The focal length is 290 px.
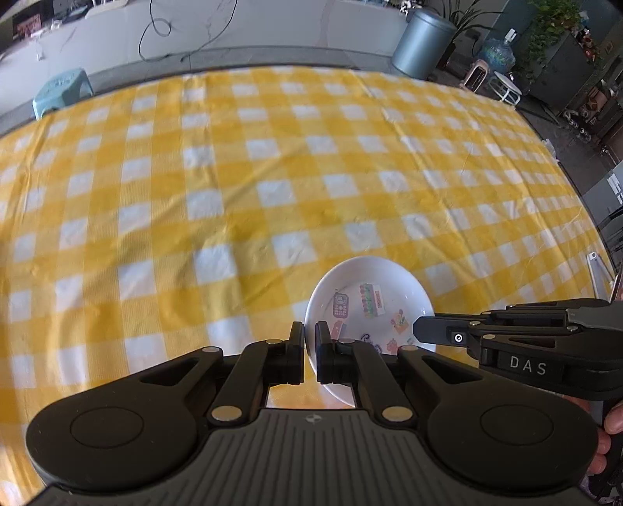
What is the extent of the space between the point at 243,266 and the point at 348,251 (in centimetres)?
8.8

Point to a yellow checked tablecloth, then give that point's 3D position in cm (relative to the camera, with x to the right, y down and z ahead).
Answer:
[233, 187], at (-7.0, -6.4, 24.5)

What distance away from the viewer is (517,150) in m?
0.439

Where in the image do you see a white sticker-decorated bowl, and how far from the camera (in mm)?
(370,304), 190 mm

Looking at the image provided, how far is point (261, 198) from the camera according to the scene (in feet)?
0.809

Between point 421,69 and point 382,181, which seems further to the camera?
point 421,69

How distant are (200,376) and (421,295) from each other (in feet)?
0.525

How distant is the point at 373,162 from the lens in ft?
0.986

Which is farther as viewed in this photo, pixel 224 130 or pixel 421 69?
pixel 421 69

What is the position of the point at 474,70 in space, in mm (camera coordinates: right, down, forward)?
(1030, -1210, 1346)

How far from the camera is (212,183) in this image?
242mm

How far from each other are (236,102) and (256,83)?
0.174 ft

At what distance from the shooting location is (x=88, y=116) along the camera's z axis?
24.7cm

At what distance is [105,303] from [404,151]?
0.347 metres

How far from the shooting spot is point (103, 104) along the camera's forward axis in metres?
0.258

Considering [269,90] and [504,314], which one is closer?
[504,314]

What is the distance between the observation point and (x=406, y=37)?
1182 millimetres

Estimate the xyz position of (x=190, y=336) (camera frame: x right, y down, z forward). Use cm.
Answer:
(-8.5, 5.3, 18.5)

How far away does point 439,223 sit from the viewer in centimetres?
28.5
